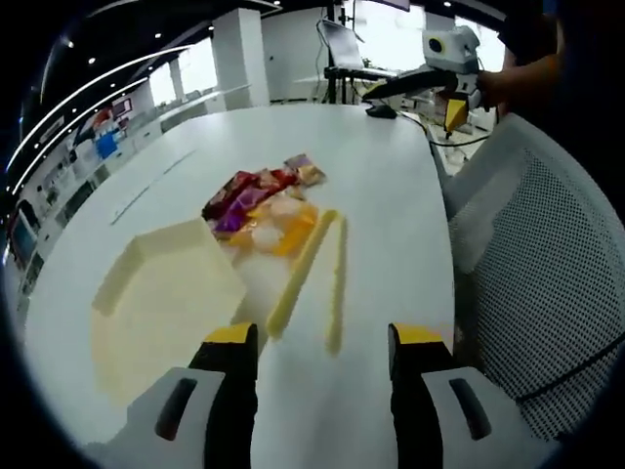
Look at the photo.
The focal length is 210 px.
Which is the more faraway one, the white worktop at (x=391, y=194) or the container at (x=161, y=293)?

The white worktop.

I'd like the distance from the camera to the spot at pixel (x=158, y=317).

0.146 m.

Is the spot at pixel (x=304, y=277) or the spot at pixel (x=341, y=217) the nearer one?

The spot at pixel (x=304, y=277).

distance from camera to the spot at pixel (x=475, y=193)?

0.227 m.

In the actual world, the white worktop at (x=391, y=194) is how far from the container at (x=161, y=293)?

0.302 m.

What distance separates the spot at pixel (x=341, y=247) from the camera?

0.204 m.

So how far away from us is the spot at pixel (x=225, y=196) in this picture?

0.234 m.

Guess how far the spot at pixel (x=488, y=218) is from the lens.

0.196 m.

